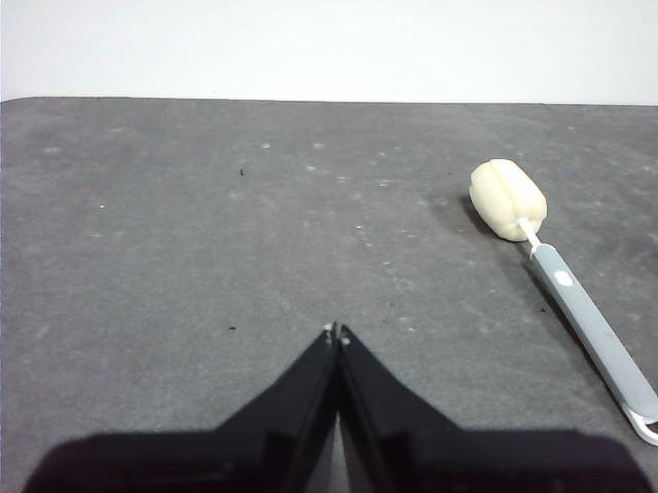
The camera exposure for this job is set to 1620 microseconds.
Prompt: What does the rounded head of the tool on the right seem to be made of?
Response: It seems to be made of soft foam or sponge.

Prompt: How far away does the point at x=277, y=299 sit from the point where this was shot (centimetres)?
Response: 32.3

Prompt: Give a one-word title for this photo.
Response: Tabletop

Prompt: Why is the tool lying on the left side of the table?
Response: It's actually on the right side.

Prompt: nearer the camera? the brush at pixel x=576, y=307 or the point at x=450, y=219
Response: brush at pixel x=576, y=307

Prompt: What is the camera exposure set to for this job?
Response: The camera exposure is set to 1620 microseconds.

